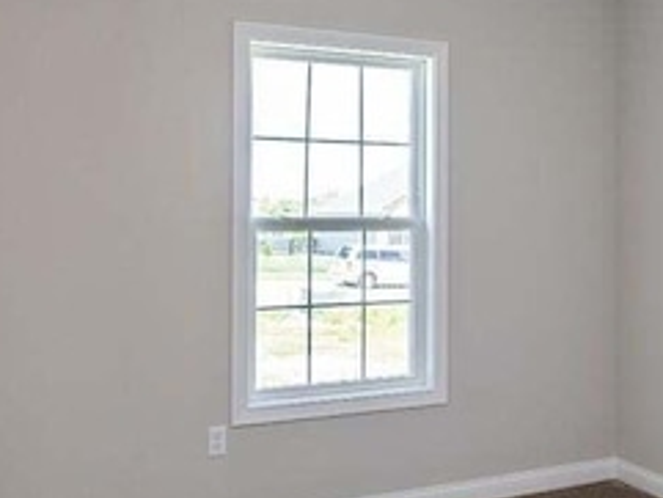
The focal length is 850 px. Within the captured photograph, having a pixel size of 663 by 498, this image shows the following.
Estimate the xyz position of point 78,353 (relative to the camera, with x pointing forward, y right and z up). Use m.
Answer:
(3.21, -0.94, -0.39)

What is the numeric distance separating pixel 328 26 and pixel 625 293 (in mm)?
1972

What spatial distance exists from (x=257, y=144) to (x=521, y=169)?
1.30 meters

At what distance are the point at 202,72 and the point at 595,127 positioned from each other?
6.55 feet

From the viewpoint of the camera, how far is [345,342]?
12.4ft

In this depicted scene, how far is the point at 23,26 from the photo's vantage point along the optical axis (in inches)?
122

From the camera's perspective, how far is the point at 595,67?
4.17 m

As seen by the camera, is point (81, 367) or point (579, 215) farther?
point (579, 215)

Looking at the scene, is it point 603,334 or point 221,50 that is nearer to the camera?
point 221,50

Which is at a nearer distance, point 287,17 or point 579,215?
point 287,17

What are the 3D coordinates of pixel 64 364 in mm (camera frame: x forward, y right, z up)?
(3193, -983, -425)

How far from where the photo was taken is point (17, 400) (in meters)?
3.13

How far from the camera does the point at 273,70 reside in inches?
141

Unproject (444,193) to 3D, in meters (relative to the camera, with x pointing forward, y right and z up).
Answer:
(3.83, 0.51, 0.25)

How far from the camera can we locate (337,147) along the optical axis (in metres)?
3.73

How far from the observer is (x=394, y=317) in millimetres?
3872

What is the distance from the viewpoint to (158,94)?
130 inches

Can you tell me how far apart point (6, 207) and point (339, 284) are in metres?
1.41

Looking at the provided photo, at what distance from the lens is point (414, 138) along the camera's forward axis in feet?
12.7

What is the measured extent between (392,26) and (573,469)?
230 cm

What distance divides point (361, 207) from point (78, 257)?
4.07 feet
